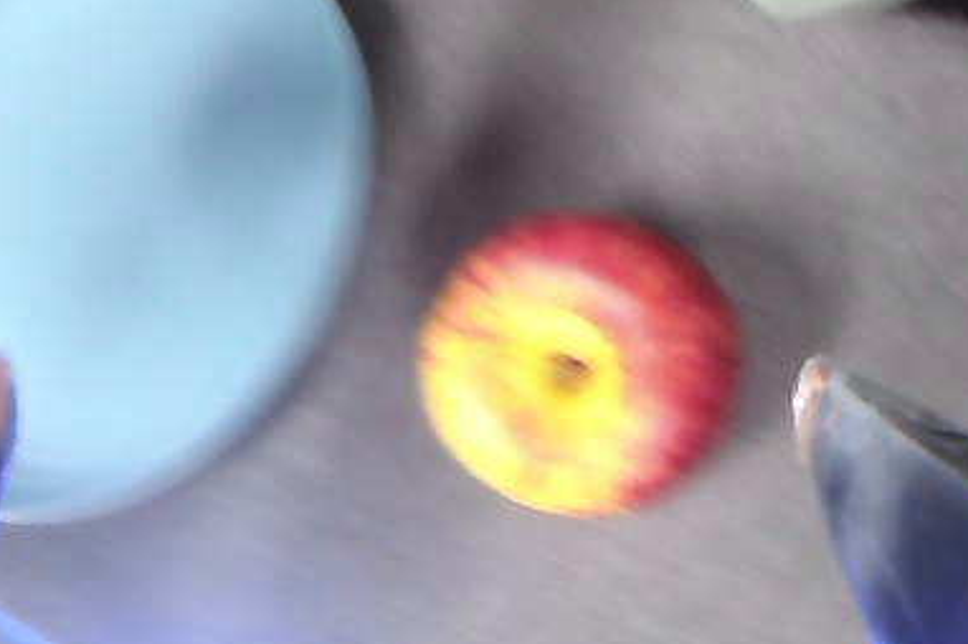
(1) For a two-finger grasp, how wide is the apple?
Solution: It measures about 6.6 centimeters.
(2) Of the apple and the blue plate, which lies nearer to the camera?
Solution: Closer: the apple
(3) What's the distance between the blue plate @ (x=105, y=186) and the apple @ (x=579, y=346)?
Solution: I'd say 18.7 centimeters.
